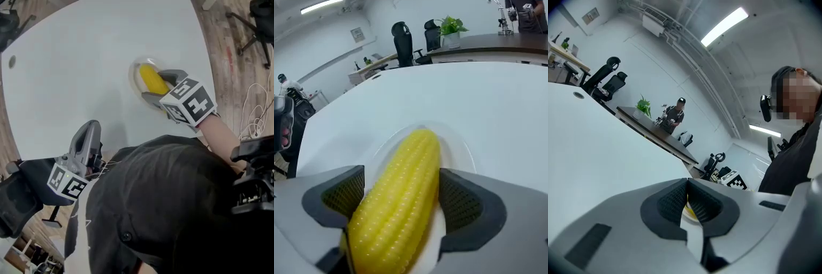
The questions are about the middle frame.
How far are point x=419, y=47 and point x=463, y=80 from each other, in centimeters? 348.6
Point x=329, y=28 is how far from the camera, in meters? 2.226
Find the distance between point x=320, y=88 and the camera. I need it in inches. 125.3
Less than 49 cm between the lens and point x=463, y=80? yes
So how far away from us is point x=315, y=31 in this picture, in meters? 1.989
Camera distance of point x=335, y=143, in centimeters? 25.3
